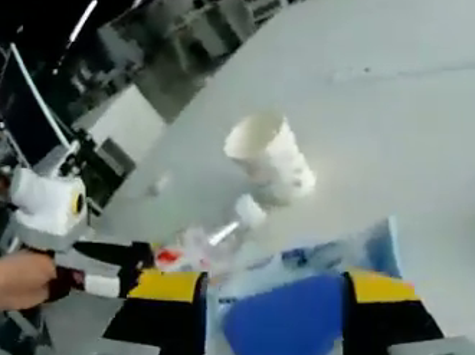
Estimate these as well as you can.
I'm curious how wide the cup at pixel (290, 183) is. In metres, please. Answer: My estimate is 0.056m.
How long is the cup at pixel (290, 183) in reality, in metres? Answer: Roughly 0.101m.
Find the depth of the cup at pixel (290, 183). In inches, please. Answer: Roughly 11.7in from the viewpoint.
